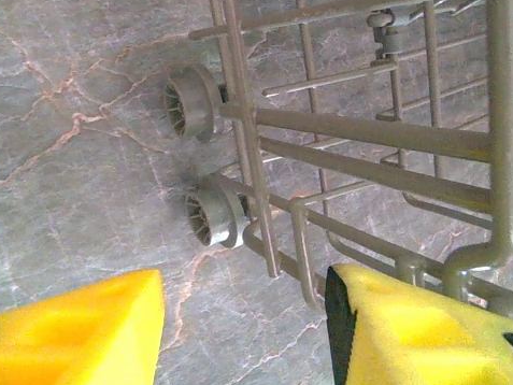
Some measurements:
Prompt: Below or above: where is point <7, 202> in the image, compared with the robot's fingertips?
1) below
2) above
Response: 2)

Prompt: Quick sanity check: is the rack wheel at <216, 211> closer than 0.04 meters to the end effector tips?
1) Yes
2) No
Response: 2)

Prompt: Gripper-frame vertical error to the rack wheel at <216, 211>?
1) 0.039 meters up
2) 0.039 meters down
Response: 2)

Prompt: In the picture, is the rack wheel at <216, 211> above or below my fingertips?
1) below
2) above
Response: 2)

